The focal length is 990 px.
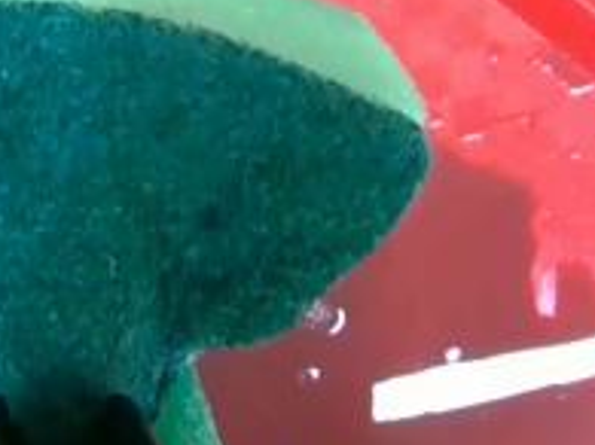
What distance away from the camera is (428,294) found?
0.323 metres

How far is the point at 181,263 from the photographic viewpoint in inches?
3.96

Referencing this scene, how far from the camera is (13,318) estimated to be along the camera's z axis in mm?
92

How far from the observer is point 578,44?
0.308 meters

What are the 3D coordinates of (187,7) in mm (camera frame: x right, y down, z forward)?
(-10, -20, 93)

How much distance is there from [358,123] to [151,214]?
0.074 ft

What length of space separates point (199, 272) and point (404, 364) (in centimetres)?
23.2

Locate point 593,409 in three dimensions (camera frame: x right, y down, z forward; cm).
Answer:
(9.2, 5.9, 35.9)

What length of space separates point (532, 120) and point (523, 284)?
0.052 metres

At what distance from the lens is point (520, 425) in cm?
35.0

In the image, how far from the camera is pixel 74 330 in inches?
3.68

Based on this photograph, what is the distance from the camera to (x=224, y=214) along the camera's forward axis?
101 mm

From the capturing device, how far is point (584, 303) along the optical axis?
344 millimetres

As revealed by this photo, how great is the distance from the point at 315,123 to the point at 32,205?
0.029m

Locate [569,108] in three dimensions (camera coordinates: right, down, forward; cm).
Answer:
(7.8, -3.5, 31.9)

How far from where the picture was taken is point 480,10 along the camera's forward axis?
0.298 metres
